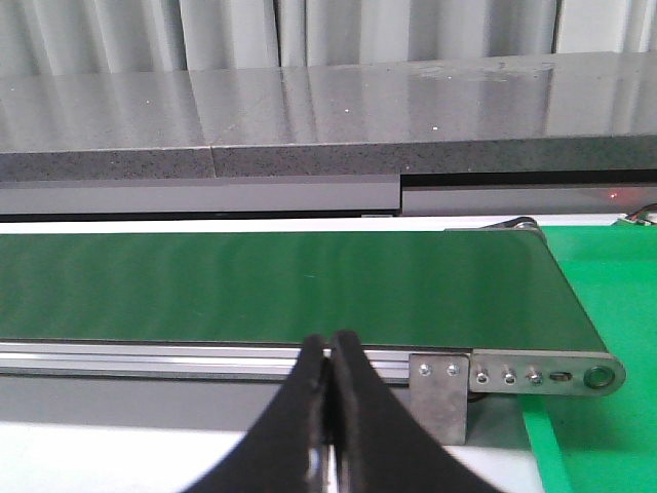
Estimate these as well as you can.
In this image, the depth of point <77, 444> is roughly 33.4cm.
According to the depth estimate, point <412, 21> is 108.2cm from the camera.
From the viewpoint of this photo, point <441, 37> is 113.3cm away.
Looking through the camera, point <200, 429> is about 33.8cm away.
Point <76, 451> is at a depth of 32.8cm.
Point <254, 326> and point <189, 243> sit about 13.9cm from each other.
